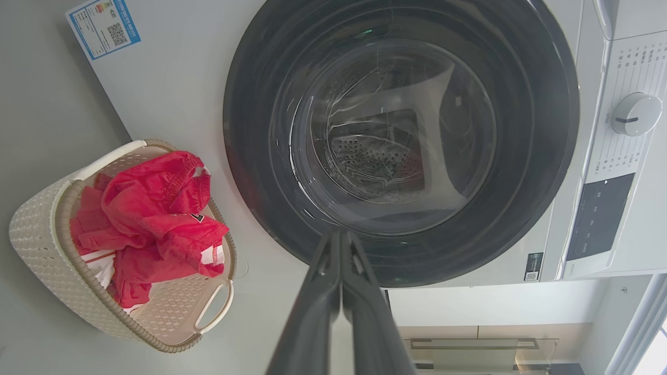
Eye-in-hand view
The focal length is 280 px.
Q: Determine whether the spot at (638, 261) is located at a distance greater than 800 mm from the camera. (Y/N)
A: N
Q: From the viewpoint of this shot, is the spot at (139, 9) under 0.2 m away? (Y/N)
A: N
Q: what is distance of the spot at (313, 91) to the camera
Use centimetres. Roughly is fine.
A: Approximately 41 cm
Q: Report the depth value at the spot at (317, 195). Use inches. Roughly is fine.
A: Approximately 19 in
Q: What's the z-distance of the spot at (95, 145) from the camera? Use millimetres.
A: Approximately 424 mm
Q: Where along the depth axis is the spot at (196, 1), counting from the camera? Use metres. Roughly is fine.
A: Approximately 0.36 m
